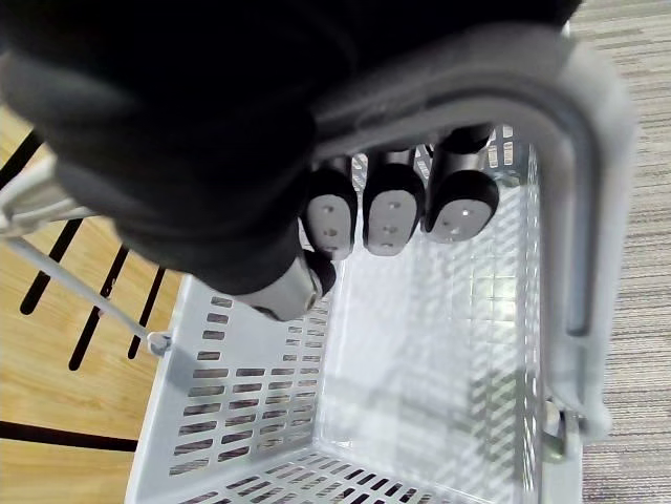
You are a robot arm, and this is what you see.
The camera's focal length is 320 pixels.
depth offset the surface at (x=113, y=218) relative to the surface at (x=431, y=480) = -0.23 metres.
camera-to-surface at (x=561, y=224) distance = 0.06 metres.
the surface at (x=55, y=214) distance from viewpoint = 0.10 metres.
